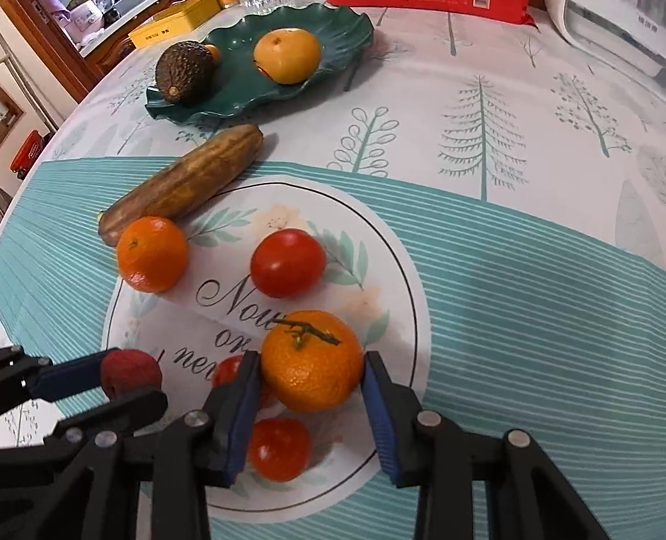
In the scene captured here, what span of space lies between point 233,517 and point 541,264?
0.21 meters

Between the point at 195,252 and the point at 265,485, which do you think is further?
the point at 195,252

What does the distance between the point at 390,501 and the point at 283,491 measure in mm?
51

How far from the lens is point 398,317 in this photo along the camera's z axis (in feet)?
0.48

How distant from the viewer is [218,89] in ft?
0.82

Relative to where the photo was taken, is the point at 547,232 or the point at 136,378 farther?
the point at 547,232

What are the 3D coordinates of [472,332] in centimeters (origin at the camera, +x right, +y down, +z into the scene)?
(6.8, 3.0, 13.8)

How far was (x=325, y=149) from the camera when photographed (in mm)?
198

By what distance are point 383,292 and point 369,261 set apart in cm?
1.8

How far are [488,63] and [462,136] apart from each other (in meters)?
0.13

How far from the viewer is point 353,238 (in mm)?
168

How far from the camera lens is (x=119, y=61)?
0.94 metres

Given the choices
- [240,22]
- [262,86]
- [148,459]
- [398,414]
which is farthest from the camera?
[240,22]

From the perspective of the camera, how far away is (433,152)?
18.4 centimetres

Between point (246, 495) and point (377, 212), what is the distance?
0.17m

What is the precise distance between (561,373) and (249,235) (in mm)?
191

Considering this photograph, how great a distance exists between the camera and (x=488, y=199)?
0.541 feet

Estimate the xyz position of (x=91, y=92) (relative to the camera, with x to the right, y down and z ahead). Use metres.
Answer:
(-0.465, -0.360, 0.398)

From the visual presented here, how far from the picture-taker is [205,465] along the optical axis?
6.0 cm

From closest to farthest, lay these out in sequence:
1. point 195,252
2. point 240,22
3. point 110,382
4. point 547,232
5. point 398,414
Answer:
point 398,414 < point 110,382 < point 547,232 < point 195,252 < point 240,22

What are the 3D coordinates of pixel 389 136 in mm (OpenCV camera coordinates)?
(39, -91, 195)

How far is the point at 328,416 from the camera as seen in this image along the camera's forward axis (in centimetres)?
13.2

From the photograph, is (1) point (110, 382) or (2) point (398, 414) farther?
(1) point (110, 382)
